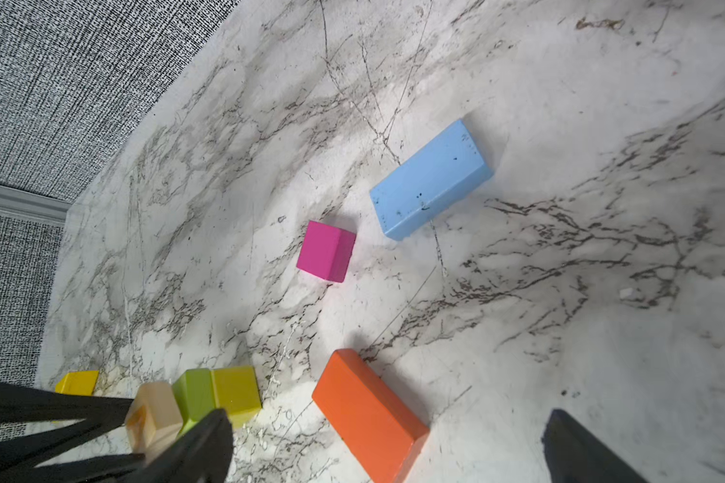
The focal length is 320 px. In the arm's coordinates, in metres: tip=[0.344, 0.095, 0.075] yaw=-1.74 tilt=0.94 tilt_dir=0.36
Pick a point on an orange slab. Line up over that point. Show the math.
Orange slab: at (370, 418)
Spot straight below the gripper: (466, 402)
Offset right in the image ≈ -0.042 m
Offset up in the image ≈ -0.008 m
Image right, in the arm's axes = (cos(yaw), sin(yaw)) = (cos(-1.74), sin(-1.74)) = (-0.168, -0.986)
Image up, in the arm's axes = (-sin(yaw), cos(yaw)) = (0.986, -0.168)
Move = offset right * image right + offset up * image up = -0.042 * (-0.168, -0.986) + (-0.008) * (0.986, -0.168) = (-0.001, 0.043) m
New position = tip + move = (0.344, 0.095) + (-0.001, 0.043) = (0.343, 0.138) m
Distance to move = sqrt((-0.001)^2 + 0.043^2) = 0.043 m
Lined up before moving (within 0.02 m)? 0.043 >= 0.02, so no
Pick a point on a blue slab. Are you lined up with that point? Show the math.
Blue slab: at (430, 179)
Spot straight below the gripper: (466, 402)
Offset right in the image ≈ -0.003 m
Offset up in the image ≈ 0.096 m
Image right, in the arm's axes = (cos(yaw), sin(yaw)) = (cos(-1.74), sin(-1.74)) = (-0.168, -0.986)
Image up, in the arm's axes = (-sin(yaw), cos(yaw)) = (0.986, -0.168)
Move = offset right * image right + offset up * image up = -0.003 * (-0.168, -0.986) + 0.096 * (0.986, -0.168) = (0.095, -0.013) m
New position = tip + move = (0.344, 0.095) + (0.095, -0.013) = (0.439, 0.082) m
Distance to move = sqrt(0.095^2 + (-0.013)^2) = 0.096 m
Lined up (within 0.02 m)? 0.096 >= 0.02, so no
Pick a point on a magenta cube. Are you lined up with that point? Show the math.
Magenta cube: at (327, 250)
Spot straight below the gripper: (466, 402)
Offset right in the image ≈ -0.073 m
Offset up in the image ≈ 0.074 m
Image right, in the arm's axes = (cos(yaw), sin(yaw)) = (cos(-1.74), sin(-1.74)) = (-0.168, -0.986)
Image up, in the arm's axes = (-sin(yaw), cos(yaw)) = (0.986, -0.168)
Move = offset right * image right + offset up * image up = -0.073 * (-0.168, -0.986) + 0.074 * (0.986, -0.168) = (0.085, 0.060) m
New position = tip + move = (0.344, 0.095) + (0.085, 0.060) = (0.429, 0.155) m
Distance to move = sqrt(0.085^2 + 0.060^2) = 0.104 m
Lined up (within 0.02 m)? 0.104 >= 0.02, so no
